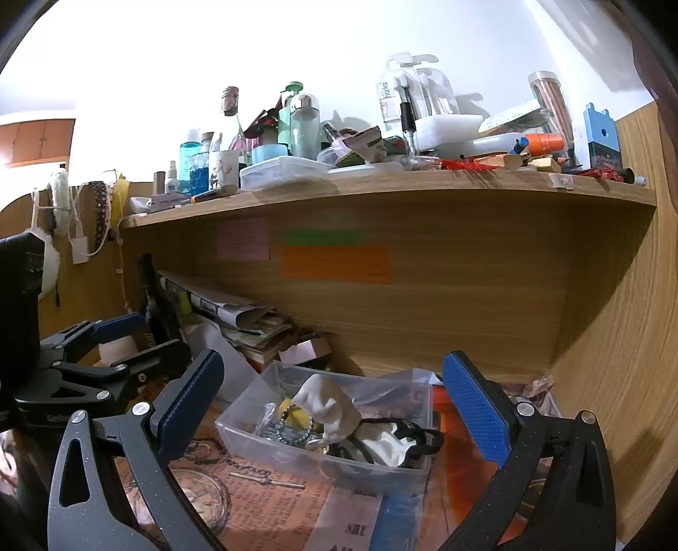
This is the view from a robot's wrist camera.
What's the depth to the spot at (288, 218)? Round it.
Maybe 47 cm.
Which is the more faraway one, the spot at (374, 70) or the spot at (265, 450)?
I'd go with the spot at (374, 70).
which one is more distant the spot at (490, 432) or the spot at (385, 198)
That would be the spot at (385, 198).
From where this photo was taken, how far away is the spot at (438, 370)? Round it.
The depth is 43 cm.
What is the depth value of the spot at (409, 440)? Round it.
I'd estimate 25 cm.
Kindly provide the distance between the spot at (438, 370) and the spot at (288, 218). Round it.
Somewhere around 39 cm.
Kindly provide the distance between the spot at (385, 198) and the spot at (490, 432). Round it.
I'd say 22 cm.
